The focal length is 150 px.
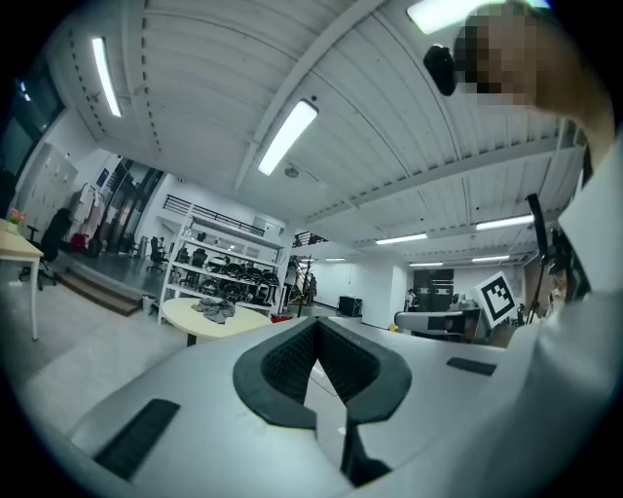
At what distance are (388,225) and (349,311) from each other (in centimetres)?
343.6

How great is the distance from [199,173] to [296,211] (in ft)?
7.830

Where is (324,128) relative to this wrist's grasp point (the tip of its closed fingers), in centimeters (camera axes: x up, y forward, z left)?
(145.3, 132.9, -11.5)

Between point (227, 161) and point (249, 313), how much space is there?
8.183 ft

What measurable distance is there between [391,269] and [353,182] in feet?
12.347

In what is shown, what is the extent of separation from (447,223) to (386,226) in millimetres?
1404

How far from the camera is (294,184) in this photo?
2.604m

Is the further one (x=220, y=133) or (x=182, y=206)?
(x=182, y=206)

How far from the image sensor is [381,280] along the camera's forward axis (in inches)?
196.54

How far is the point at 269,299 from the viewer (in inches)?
102.55

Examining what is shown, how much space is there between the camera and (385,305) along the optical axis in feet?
15.127

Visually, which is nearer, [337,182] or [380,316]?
[337,182]

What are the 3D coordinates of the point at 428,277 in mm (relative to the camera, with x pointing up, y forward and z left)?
(-1243, 5196, -4812)

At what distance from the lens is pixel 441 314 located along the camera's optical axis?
168mm

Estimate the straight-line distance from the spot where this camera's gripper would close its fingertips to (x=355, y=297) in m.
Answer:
6.058

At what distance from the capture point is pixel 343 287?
6.190 metres

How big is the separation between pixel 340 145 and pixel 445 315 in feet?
6.711

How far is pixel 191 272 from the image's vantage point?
174.51 inches

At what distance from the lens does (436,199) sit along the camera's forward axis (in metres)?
2.049

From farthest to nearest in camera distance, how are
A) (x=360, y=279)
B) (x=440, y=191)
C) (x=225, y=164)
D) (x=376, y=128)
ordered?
(x=360, y=279), (x=225, y=164), (x=440, y=191), (x=376, y=128)

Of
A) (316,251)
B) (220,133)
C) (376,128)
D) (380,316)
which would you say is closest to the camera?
(376,128)

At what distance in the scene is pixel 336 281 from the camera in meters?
6.519

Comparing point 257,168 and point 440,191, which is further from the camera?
point 257,168

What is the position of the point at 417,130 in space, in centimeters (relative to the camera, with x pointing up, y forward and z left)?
(128.6, 114.8, -112.4)

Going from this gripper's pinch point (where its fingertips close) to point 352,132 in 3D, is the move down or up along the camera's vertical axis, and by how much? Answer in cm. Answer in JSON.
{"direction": "up", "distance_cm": 139.6}

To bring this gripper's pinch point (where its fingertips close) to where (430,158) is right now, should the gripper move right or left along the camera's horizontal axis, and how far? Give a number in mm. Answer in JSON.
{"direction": "right", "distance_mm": 1472}

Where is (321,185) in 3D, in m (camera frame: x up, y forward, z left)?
(0.923, 2.048, -0.112)
